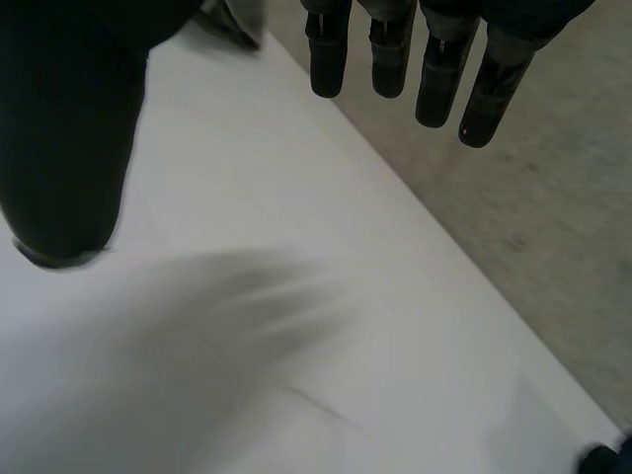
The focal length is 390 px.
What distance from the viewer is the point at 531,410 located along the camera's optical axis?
398 mm

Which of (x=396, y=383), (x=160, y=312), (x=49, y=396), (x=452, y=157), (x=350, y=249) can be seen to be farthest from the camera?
(x=452, y=157)

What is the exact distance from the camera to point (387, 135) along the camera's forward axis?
0.73 metres

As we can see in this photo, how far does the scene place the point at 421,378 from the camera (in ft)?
1.01

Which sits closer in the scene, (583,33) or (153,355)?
(153,355)

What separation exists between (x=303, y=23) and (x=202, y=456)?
86.3 cm

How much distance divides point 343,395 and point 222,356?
0.08m

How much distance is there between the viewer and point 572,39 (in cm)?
56.1

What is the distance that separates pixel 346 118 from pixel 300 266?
0.53 metres

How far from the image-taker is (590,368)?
568 mm

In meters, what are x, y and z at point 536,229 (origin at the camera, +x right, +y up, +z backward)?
(0.348, 0.007, -0.600)

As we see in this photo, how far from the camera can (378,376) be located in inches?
10.90

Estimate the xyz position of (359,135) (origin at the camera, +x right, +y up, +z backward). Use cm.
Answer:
(9.2, 19.0, -75.6)

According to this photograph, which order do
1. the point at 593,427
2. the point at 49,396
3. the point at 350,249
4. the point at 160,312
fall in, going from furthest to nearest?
the point at 593,427 > the point at 350,249 > the point at 160,312 > the point at 49,396

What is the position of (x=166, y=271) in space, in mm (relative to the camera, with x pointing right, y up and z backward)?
(-85, -22, -225)

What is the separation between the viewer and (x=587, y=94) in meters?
0.55

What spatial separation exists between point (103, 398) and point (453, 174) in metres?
0.63

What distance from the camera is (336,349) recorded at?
0.27 metres

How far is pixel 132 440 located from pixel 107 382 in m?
0.03

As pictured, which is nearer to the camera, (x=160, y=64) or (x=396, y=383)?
(x=396, y=383)

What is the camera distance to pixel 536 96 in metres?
0.59

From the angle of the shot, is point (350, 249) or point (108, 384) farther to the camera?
point (350, 249)

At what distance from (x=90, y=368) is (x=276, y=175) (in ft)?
0.85
